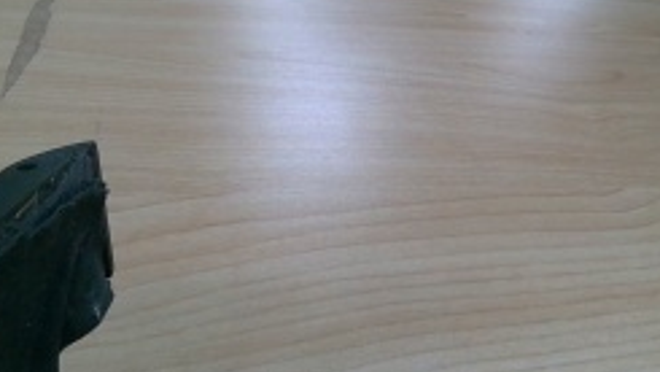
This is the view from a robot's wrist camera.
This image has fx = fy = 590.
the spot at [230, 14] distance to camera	29.7cm.
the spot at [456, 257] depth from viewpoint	19.6cm.
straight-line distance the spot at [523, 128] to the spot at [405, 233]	9.9cm.
